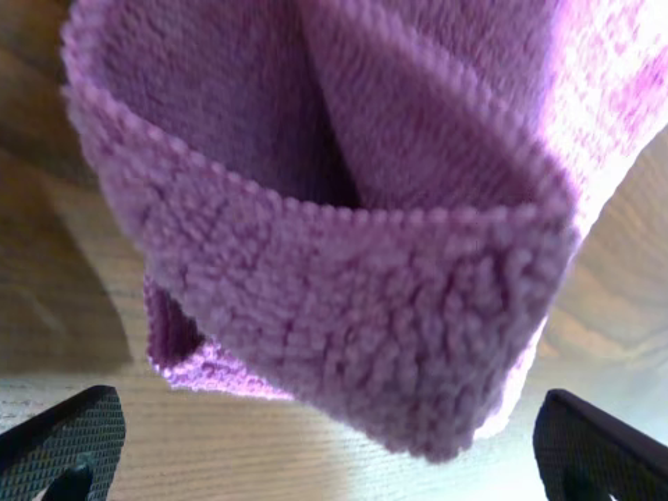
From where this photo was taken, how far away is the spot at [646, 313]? Approximately 13.1in
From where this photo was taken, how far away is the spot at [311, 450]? Approximately 6.4in
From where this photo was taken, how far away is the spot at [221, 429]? Approximately 5.2in
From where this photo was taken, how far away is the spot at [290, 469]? Approximately 6.3in
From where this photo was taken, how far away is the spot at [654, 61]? Approximately 5.4in
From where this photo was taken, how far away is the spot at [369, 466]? Approximately 7.6in
